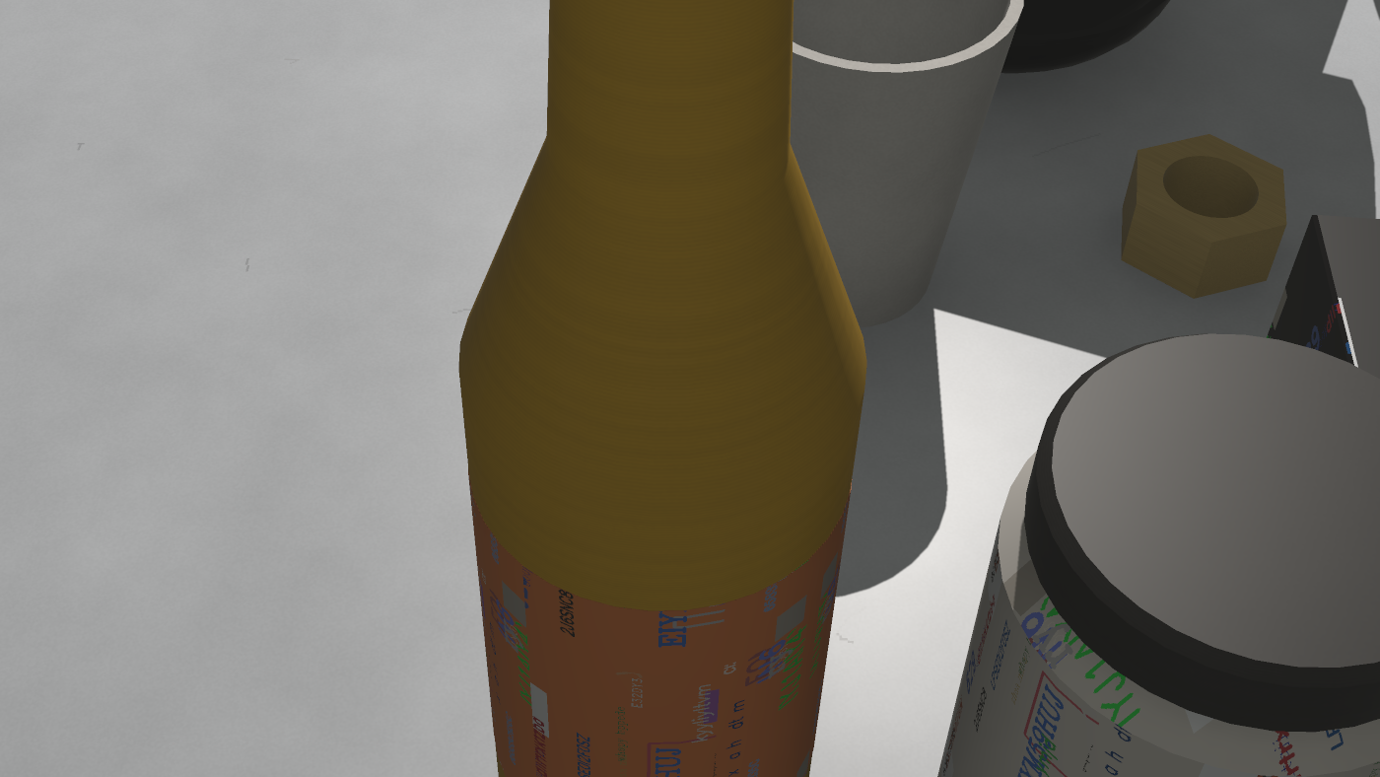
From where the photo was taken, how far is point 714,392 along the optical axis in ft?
0.783

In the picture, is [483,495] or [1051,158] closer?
[483,495]

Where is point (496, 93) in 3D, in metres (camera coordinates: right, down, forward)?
(-0.057, -0.086, 0.528)

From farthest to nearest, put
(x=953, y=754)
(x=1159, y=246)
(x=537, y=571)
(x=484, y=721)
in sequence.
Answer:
(x=1159, y=246) → (x=484, y=721) → (x=953, y=754) → (x=537, y=571)

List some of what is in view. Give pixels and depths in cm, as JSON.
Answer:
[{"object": "cup", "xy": [891, 130], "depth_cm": 40.8}]

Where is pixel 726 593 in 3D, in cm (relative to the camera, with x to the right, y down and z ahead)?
(0.5, 3.0, 26.2)

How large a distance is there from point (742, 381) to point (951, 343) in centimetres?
23.2

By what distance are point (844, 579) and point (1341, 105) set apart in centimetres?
23.7

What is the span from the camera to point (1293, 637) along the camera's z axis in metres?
0.249

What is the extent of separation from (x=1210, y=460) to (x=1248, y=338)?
28 millimetres

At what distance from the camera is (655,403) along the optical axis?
0.238 m

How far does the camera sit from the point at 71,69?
0.530m

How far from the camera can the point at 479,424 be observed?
0.838 ft

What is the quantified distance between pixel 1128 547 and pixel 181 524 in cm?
23.9

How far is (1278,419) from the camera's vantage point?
0.909 feet

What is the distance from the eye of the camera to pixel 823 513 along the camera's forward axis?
0.870 ft

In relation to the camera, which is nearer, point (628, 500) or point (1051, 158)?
point (628, 500)

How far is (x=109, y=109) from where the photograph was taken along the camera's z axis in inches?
20.38
